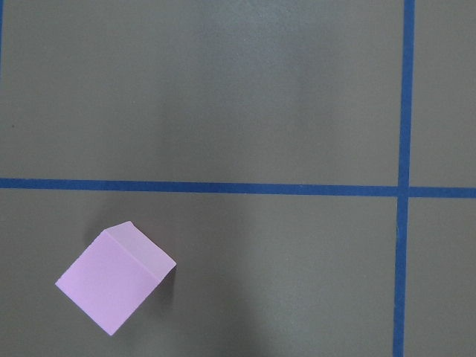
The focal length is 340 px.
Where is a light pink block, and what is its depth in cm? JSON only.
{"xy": [115, 277], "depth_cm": 26.7}
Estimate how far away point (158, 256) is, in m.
0.32
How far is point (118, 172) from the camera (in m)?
0.34
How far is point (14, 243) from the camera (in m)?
0.35
